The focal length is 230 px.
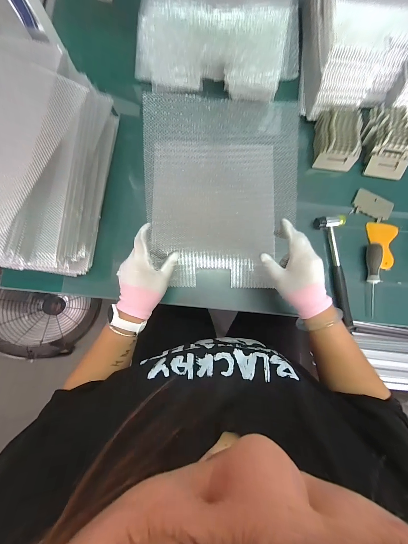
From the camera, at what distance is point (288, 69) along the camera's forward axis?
42.2cm

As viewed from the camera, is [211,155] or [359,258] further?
[359,258]

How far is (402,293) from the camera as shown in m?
0.584

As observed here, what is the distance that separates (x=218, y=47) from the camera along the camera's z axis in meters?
0.433

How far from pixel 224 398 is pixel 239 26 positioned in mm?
629

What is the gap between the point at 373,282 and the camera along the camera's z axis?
491 millimetres

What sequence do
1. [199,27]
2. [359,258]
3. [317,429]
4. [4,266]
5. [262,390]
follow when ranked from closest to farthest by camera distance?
[317,429]
[262,390]
[4,266]
[199,27]
[359,258]

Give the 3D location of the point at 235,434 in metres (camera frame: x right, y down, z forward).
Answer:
(0.034, 0.174, 0.244)

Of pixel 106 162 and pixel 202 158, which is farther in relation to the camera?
pixel 106 162

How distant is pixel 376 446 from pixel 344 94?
0.619 metres

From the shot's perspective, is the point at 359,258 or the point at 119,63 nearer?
the point at 359,258

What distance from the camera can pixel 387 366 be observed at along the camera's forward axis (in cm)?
79.7

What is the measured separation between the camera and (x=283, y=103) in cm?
40.6

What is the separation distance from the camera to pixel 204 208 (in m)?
0.428

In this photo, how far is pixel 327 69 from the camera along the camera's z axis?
17.70 inches

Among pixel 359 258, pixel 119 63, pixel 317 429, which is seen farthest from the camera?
pixel 119 63

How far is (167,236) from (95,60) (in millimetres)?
520

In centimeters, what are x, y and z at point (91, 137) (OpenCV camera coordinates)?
(-21.2, -25.3, 43.0)

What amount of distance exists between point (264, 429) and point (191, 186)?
377 millimetres

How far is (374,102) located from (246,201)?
417 mm

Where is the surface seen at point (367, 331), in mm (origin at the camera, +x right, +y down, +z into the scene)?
(594, 215, 829)

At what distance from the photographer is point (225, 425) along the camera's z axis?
0.820 feet

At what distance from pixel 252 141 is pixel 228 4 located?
26.6 centimetres
